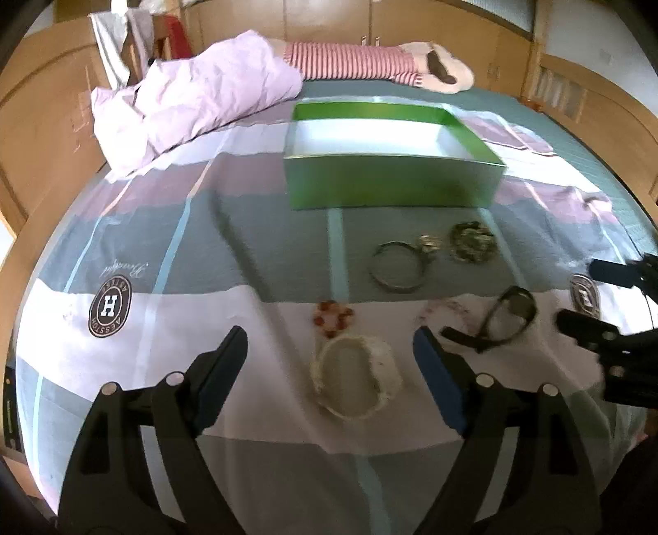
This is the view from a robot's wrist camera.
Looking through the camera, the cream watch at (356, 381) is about 0.175 meters away.
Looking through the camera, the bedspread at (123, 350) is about 0.177 meters away.
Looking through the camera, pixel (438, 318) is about 0.206 meters away.
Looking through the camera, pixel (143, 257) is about 0.250 meters away.
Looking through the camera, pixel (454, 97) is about 0.718 meters away.
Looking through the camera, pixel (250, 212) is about 0.291 meters away.
